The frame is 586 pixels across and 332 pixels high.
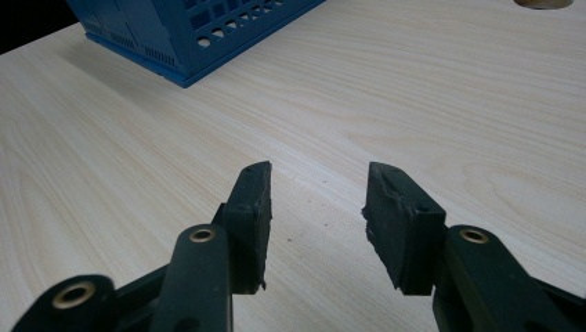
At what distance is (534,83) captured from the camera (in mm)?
223

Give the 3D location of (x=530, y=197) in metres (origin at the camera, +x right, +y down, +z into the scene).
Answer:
(0.129, 0.017, 0.162)

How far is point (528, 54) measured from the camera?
249 mm

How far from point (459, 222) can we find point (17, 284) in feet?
0.810

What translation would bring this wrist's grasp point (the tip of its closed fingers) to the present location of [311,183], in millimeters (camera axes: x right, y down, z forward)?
(3, 5, 78)

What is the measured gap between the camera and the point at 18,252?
0.183 m

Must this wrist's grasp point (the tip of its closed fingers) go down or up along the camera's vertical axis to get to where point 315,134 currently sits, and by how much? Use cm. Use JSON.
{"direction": "up", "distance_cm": 2.9}

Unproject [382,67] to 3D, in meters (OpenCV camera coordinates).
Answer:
(0.079, -0.087, 0.266)

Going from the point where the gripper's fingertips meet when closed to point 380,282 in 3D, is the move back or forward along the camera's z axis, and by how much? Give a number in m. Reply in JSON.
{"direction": "forward", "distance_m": 0.031}

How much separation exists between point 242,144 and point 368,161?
0.091 meters

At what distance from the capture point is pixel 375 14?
13.36 inches

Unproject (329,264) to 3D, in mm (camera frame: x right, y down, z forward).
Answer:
(19, 51, 153)

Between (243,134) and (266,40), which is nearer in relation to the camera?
(243,134)

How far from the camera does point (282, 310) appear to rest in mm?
141

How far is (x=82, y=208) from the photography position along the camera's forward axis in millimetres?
201

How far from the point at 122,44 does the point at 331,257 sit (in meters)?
0.347

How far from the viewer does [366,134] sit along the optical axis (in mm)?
212

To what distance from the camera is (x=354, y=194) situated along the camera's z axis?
0.180 metres

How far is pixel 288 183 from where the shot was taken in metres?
0.192

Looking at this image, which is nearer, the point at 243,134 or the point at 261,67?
the point at 243,134

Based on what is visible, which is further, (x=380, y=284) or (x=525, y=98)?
(x=525, y=98)

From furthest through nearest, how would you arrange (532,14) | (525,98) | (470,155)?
(532,14) > (525,98) > (470,155)

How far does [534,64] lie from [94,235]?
344 mm

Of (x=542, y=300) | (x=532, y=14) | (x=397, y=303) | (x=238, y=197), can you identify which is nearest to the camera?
(x=542, y=300)

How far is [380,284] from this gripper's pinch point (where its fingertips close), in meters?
0.068

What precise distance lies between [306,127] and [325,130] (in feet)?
0.049

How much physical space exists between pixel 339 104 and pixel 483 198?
12.1cm
